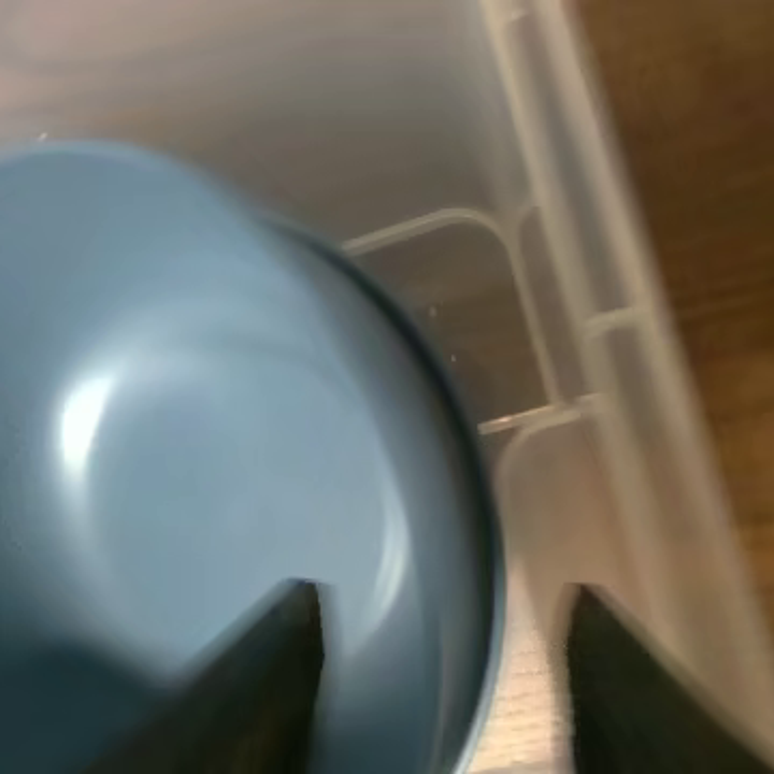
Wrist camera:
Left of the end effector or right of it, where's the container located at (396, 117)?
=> The container located at (396, 117)? left.
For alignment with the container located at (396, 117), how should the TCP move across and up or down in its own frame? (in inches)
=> Move 0.6 inches left and 2.2 inches up.
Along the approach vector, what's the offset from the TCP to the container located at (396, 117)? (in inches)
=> 6.7 inches more.
